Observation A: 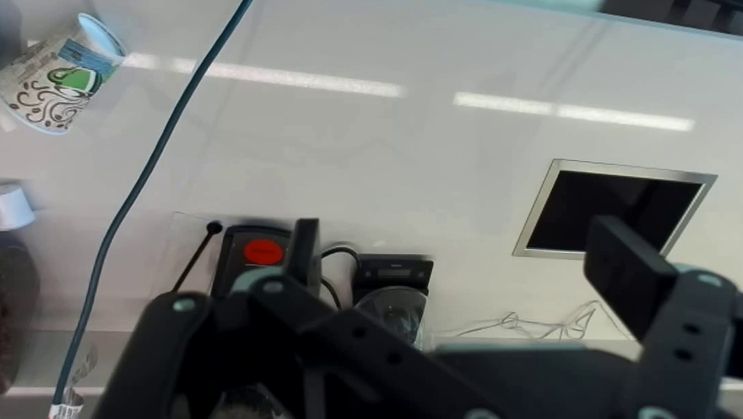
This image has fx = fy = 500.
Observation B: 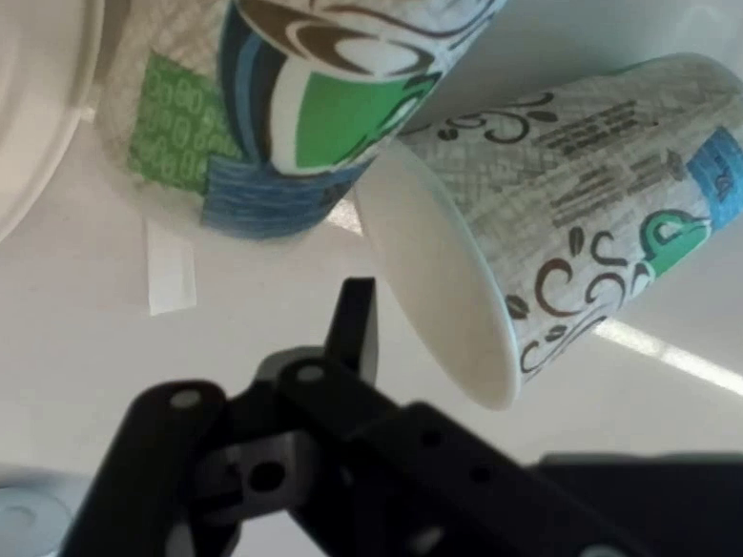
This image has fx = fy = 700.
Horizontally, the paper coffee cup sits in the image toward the right.
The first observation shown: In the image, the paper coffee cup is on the left.
